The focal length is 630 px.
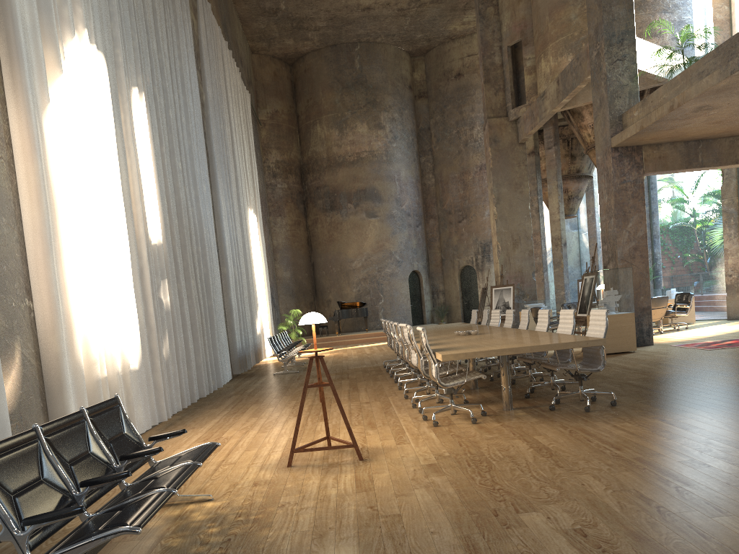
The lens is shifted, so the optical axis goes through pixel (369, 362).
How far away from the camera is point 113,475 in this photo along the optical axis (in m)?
3.35

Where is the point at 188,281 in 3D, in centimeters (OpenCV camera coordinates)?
(-288, -129, 1009)

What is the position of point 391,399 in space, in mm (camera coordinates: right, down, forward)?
(301, 501, 8683)

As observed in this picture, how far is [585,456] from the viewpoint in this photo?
479 centimetres

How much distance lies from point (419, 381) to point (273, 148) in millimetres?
18847

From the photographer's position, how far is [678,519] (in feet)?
11.1

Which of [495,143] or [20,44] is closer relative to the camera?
[20,44]

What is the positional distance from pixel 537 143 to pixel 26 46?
1728 cm

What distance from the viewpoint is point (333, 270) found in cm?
2592

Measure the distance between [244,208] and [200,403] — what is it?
27.8 feet

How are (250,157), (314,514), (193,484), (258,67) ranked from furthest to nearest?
(258,67) > (250,157) > (193,484) > (314,514)

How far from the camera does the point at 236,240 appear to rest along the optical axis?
15312 millimetres

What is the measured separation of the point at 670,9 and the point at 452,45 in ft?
40.1

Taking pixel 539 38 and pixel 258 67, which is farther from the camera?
pixel 258 67

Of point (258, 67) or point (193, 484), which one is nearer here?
point (193, 484)

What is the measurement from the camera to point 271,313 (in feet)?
70.4

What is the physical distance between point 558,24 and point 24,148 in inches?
565

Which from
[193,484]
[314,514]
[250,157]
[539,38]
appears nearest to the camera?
[314,514]

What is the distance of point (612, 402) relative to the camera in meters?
6.65

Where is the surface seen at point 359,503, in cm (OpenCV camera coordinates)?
(-6, 93, 418)

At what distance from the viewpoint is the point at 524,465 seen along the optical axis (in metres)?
4.72

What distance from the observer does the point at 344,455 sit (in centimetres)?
560

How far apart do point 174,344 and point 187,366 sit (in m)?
0.84
